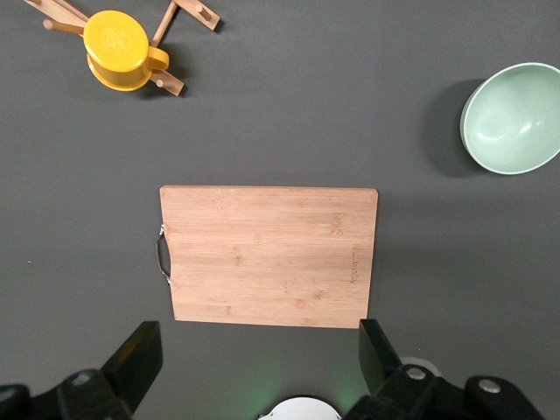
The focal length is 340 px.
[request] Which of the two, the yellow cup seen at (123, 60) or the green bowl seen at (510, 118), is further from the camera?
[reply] the green bowl
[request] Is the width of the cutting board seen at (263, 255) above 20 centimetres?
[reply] yep
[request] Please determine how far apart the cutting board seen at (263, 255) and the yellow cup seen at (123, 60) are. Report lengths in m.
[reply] 0.325 metres
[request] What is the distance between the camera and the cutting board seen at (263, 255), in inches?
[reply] 21.3 inches
